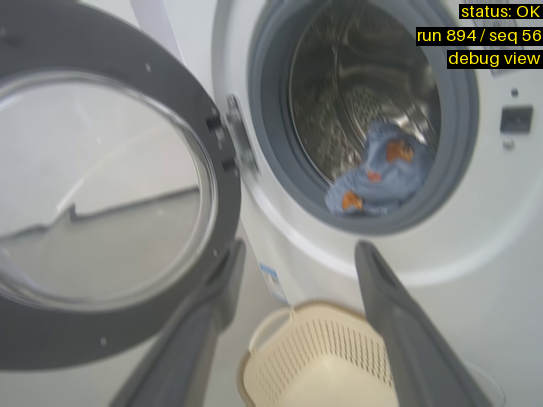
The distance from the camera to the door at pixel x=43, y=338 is 34.3 cm.
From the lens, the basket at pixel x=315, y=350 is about 56.1 cm away.
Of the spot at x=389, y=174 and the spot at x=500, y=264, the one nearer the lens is the spot at x=500, y=264.
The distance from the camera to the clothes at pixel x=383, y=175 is 39.5 cm.
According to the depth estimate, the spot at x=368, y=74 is 66.5 cm from the camera.
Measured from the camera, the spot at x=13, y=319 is 32.5 cm away.
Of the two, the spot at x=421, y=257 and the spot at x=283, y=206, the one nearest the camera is the spot at x=421, y=257.
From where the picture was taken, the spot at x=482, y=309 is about 29.9 cm away.
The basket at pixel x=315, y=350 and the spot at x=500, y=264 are 41.5 cm apart.
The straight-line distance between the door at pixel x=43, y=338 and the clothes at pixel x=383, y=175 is 49.4 cm.
